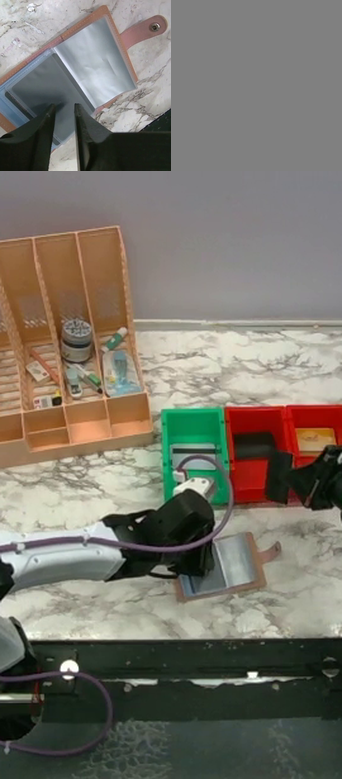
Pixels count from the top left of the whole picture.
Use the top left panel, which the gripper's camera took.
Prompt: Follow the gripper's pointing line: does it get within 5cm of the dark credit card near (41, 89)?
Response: yes

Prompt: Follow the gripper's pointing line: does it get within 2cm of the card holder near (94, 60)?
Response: no

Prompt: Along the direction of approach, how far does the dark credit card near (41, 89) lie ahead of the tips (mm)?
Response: 13

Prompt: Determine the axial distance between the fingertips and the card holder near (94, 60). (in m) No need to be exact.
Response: 0.04

